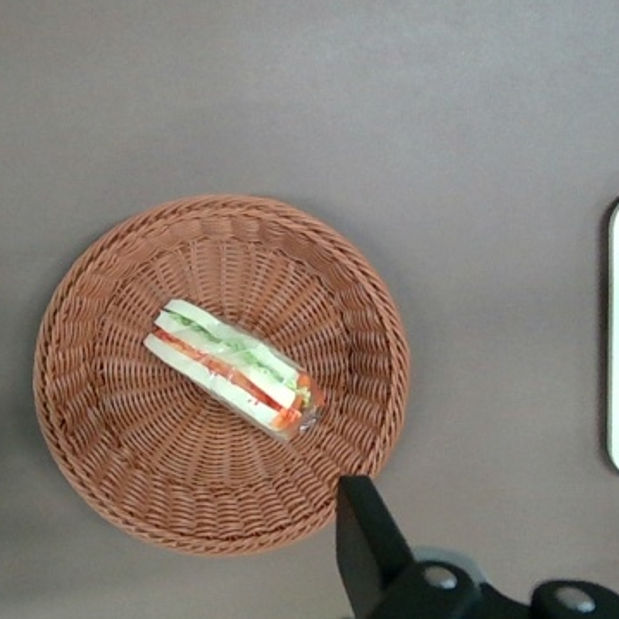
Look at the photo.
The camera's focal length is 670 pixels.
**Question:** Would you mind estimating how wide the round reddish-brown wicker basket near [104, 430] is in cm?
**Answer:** 29.6 cm.

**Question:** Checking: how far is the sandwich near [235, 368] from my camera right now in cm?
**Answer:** 47.2 cm.

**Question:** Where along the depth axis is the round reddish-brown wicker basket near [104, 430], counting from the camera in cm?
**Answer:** 56.1 cm.

